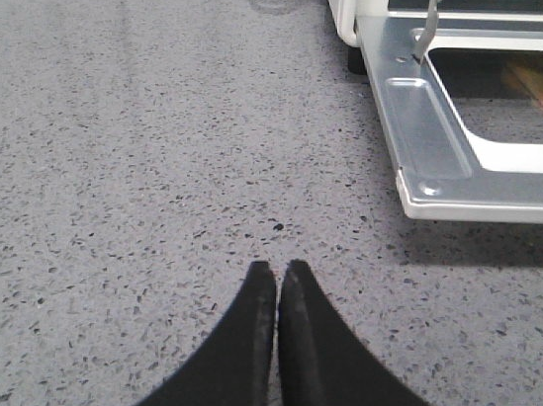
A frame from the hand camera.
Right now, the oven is 8.3 in from the gripper tips.
